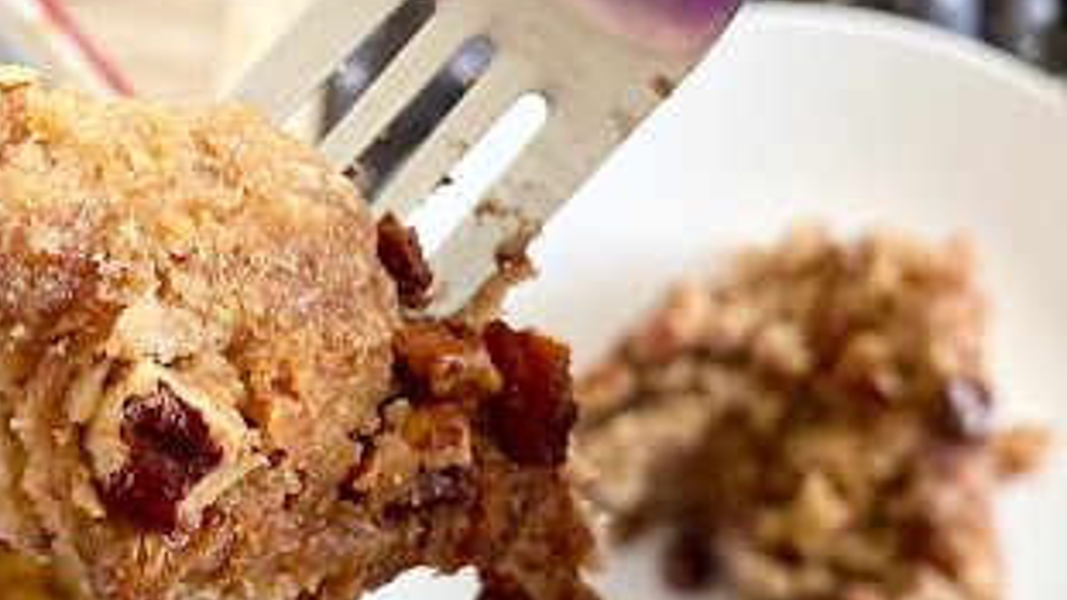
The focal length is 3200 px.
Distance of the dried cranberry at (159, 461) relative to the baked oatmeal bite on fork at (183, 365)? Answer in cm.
1.1 centimeters
